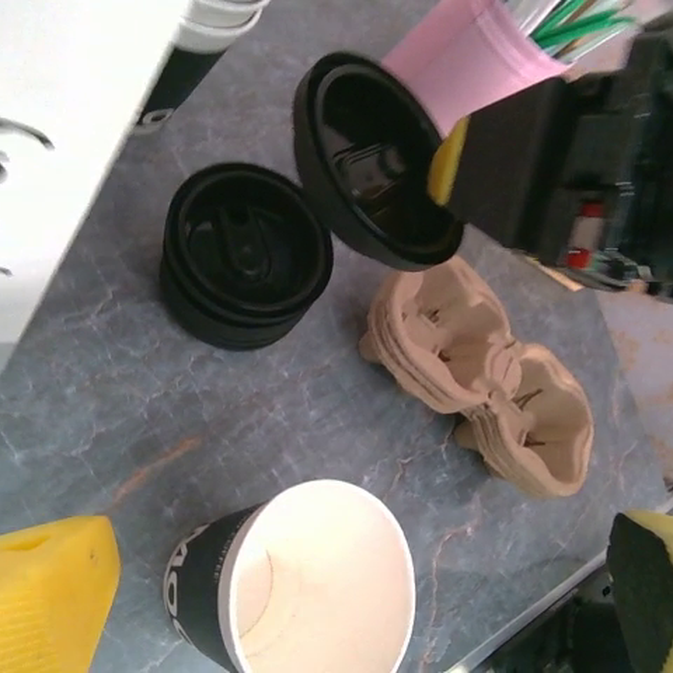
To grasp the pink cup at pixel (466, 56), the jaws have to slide right.
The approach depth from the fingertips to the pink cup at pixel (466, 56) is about 38 cm.
